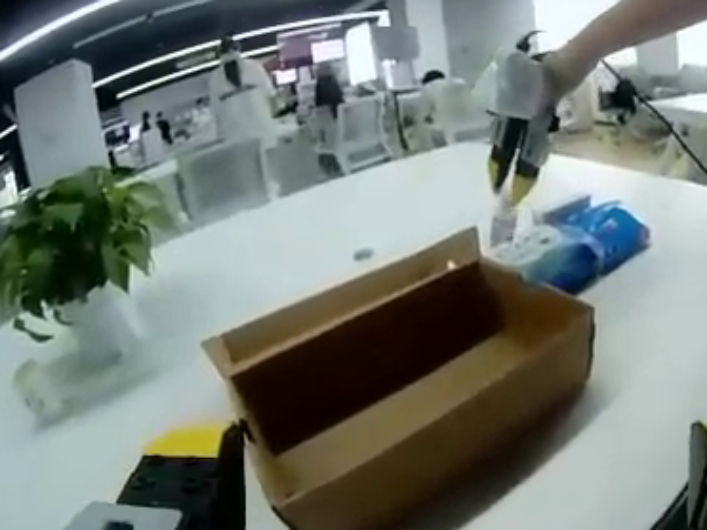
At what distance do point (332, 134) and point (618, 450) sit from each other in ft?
9.46

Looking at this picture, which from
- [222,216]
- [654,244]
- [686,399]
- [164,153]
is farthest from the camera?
[164,153]

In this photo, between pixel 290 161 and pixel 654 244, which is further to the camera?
pixel 290 161

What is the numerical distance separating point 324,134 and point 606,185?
2490mm

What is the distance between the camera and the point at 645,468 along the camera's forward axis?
0.23m

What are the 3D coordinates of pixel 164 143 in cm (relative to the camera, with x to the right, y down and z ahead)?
(-272.5, -159.7, 504.2)

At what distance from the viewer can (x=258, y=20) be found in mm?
5634

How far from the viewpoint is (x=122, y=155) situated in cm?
480.2

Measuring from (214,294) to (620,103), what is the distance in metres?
4.75

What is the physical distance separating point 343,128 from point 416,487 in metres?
2.87

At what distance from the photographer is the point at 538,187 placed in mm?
816

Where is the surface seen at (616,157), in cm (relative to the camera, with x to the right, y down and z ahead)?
(247.7, -106.3, 319.4)

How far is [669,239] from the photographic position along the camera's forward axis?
1.620 ft

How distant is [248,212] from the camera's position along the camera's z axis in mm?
1153

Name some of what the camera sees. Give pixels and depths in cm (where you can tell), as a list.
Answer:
- pack (582,243): 45.0 cm
- box (406,365): 41.1 cm
- potted plant (75,260)

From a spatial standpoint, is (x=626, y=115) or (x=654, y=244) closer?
(x=654, y=244)

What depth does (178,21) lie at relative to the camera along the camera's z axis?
477.0 cm

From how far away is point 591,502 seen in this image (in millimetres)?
224
